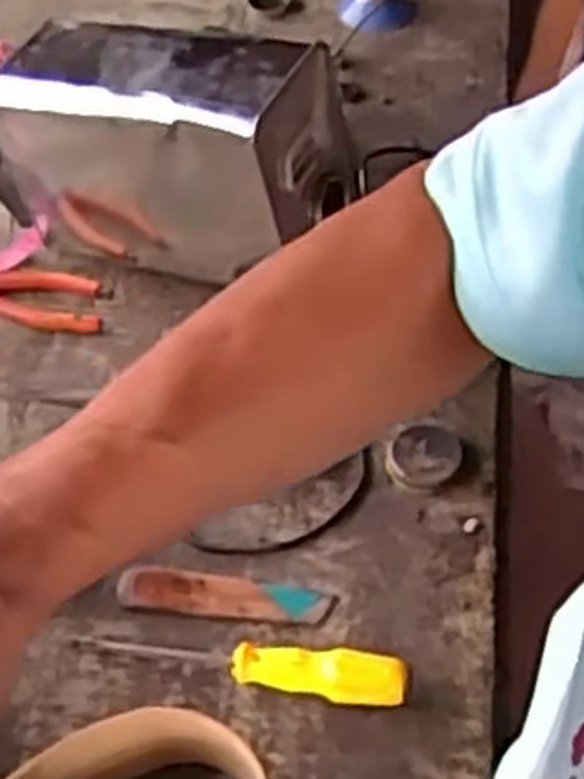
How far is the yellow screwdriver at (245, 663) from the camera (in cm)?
68.3
